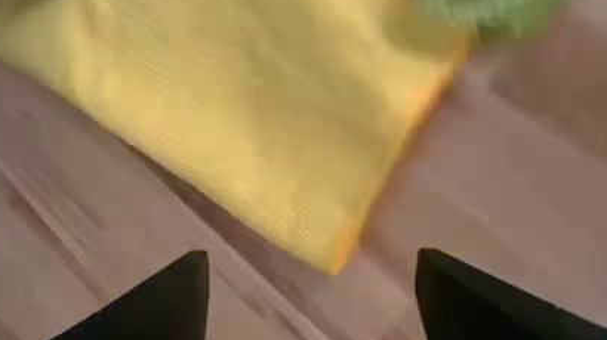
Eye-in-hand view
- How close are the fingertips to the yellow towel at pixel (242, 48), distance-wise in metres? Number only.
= 0.151
